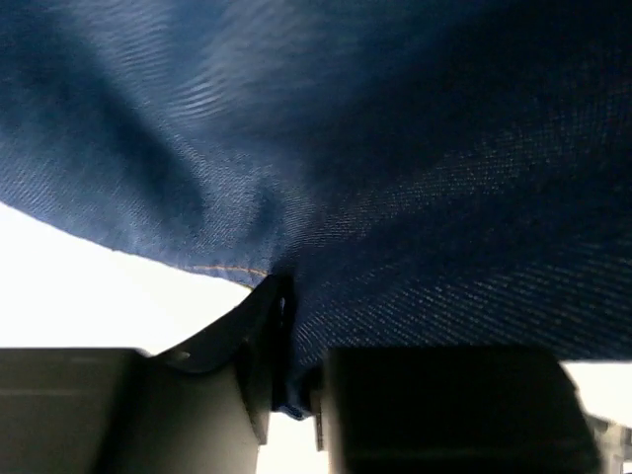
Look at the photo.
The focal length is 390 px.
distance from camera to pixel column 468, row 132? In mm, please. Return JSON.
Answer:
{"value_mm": 92}
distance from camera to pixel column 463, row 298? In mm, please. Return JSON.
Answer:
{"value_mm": 77}
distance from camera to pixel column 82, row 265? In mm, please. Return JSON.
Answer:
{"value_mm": 234}
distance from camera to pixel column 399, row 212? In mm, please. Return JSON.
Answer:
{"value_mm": 103}
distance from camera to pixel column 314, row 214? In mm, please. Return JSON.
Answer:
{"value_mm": 123}
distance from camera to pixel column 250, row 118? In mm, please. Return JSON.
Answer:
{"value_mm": 120}
